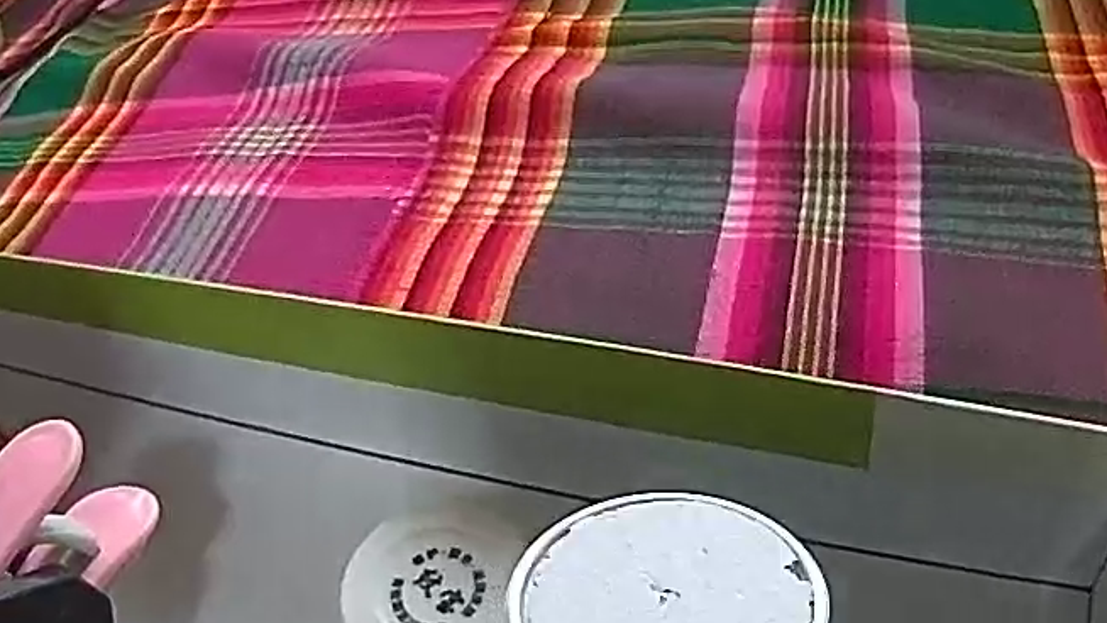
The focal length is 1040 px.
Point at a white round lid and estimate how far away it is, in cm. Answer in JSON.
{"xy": [671, 611], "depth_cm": 10.7}
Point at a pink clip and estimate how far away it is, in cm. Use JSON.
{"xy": [19, 510], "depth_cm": 12.0}
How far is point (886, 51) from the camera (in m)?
0.240
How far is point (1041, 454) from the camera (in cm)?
12.3
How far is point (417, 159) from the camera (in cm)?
22.8
